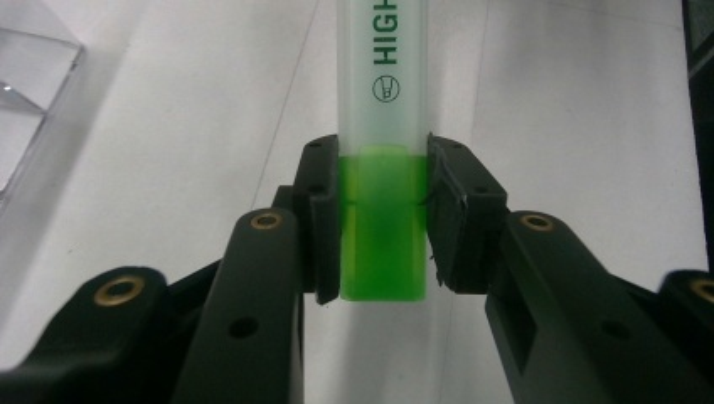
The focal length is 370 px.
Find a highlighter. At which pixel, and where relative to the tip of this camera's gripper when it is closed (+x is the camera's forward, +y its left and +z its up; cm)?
(384,127), offset (-1.9, -0.2, 1.4)

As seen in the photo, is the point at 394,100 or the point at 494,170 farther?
the point at 494,170

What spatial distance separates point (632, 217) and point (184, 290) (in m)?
0.185

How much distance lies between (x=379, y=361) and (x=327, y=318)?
2.6 cm

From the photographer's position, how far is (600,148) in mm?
175

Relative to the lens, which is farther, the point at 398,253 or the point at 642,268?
the point at 642,268

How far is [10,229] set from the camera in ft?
0.511

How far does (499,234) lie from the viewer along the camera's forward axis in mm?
82

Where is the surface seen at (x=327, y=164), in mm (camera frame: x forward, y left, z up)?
(92, 7, 10)

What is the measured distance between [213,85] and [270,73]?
2.9 centimetres

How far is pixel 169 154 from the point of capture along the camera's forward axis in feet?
0.552

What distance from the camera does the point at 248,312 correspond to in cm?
5.6

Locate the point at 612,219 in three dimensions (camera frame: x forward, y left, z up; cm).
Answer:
(16.4, -11.5, -0.8)

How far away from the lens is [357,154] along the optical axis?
0.090 m

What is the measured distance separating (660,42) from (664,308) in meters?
0.201

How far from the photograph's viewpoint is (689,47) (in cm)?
19.6

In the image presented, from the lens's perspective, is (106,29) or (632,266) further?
(106,29)

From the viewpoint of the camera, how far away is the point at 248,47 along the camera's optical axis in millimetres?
188
